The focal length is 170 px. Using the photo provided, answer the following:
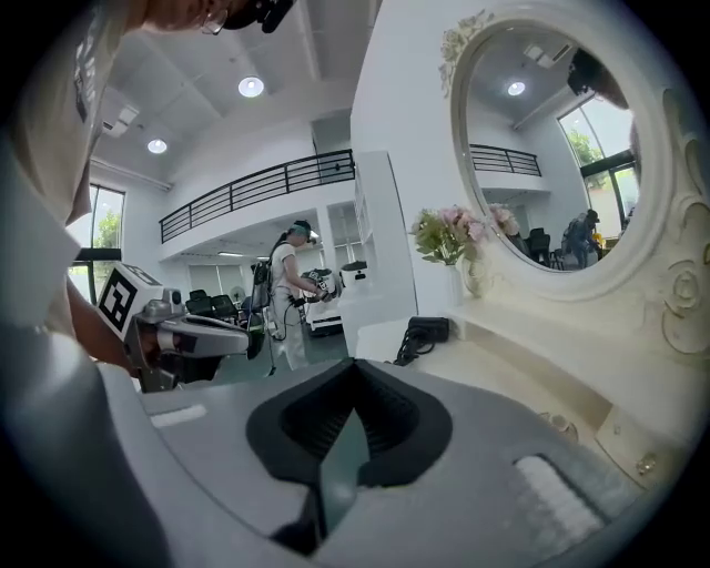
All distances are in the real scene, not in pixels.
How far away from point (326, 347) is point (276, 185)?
3.286 meters

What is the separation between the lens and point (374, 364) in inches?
3.79

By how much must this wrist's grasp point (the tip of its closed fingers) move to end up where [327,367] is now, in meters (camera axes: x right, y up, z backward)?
(-0.009, -0.001, 0.013)

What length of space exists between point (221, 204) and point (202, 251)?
1669 mm

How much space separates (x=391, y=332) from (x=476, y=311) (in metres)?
0.312

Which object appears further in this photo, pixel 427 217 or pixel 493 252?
pixel 427 217

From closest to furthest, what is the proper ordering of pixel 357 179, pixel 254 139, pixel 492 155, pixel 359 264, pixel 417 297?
1. pixel 492 155
2. pixel 417 297
3. pixel 357 179
4. pixel 359 264
5. pixel 254 139

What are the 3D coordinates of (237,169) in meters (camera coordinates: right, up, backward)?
(-2.686, 2.500, -2.988)

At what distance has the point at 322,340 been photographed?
2539 mm

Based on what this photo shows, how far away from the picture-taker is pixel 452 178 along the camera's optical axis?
0.459 meters

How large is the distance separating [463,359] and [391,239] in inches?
38.01

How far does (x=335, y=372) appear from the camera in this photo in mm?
88

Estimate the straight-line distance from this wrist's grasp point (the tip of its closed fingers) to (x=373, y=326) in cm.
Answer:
62.7

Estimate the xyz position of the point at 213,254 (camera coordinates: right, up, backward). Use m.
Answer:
(-4.365, 0.714, -4.257)

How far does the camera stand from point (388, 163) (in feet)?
3.695

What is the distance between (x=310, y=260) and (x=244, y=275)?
7.833 ft

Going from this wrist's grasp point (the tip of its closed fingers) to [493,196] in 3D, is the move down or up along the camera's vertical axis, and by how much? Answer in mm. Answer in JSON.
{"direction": "up", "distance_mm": 281}

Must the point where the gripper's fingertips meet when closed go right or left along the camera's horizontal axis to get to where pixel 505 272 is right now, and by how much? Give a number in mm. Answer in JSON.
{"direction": "right", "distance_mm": 392}

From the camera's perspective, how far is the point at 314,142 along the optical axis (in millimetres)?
3173

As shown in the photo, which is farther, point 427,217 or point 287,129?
point 287,129

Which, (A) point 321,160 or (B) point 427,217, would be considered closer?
(B) point 427,217

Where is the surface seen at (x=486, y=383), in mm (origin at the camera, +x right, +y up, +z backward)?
(254, -204, -241)

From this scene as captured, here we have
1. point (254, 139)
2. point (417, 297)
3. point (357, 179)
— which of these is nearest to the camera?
point (417, 297)

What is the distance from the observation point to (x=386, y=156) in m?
1.123

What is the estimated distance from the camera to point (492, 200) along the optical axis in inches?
14.75

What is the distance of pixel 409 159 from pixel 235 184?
4019mm

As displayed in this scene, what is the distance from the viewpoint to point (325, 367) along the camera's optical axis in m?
0.093
